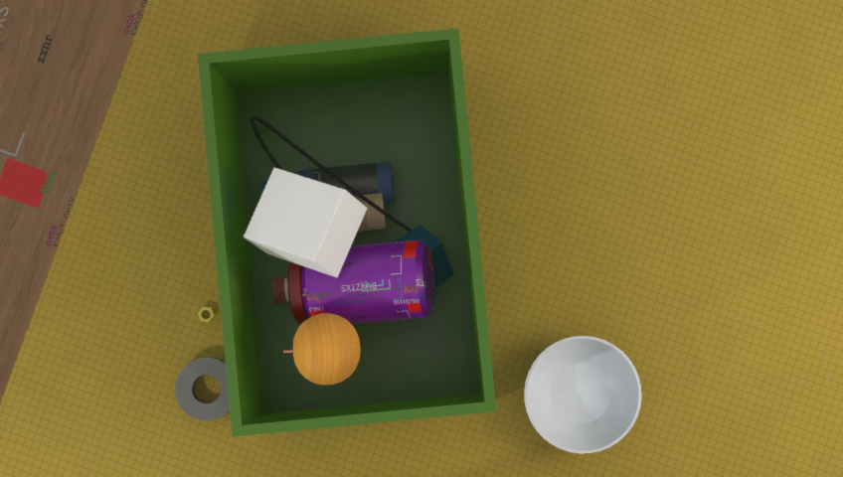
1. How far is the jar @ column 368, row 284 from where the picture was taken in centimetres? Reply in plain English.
172 cm or so.
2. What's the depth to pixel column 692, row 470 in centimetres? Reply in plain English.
Around 190 cm.
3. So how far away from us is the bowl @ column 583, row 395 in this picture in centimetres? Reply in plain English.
Somewhere near 190 cm.
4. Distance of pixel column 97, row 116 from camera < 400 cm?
Yes
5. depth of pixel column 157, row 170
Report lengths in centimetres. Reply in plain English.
The depth is 192 cm.
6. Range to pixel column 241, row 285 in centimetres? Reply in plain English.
That's 180 cm.
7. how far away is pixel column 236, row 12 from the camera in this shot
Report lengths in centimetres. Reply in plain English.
It's about 193 cm away.
